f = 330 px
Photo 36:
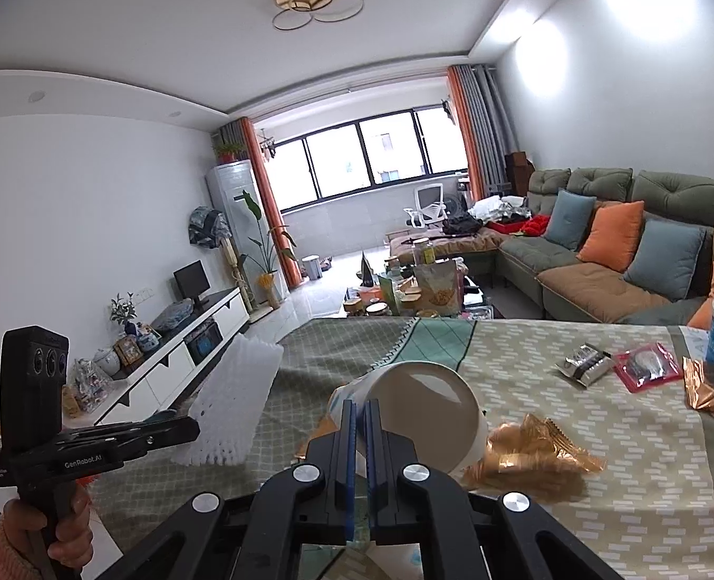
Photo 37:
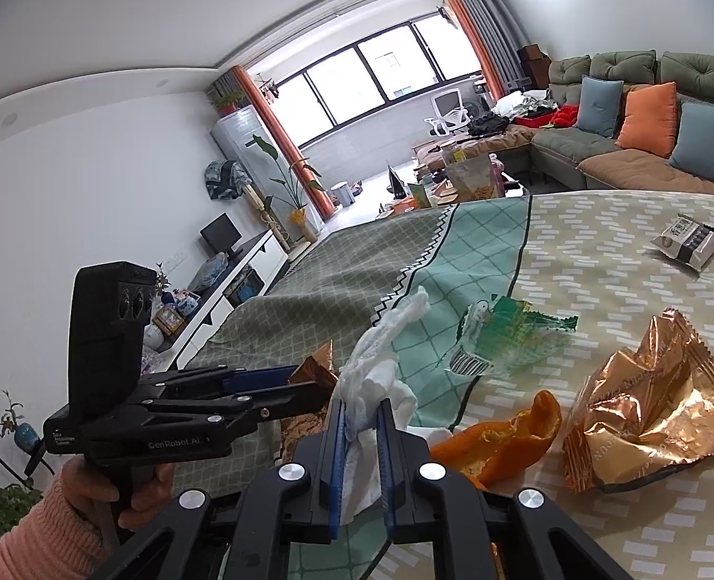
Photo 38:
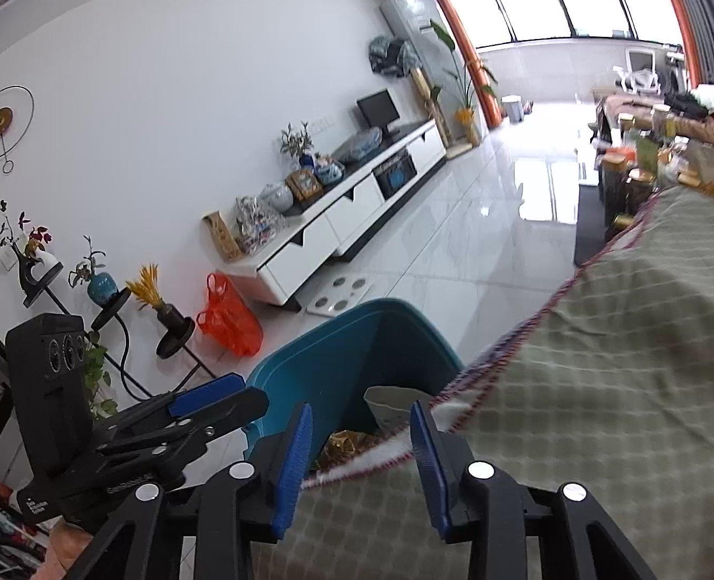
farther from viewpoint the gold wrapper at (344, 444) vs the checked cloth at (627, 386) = the gold wrapper
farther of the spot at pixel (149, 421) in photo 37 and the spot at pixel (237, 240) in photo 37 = the spot at pixel (237, 240) in photo 37
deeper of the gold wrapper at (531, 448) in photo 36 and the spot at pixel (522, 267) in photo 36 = the spot at pixel (522, 267) in photo 36
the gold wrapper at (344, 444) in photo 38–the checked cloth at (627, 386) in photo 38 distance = 0.33 m
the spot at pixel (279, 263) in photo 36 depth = 3.70 m
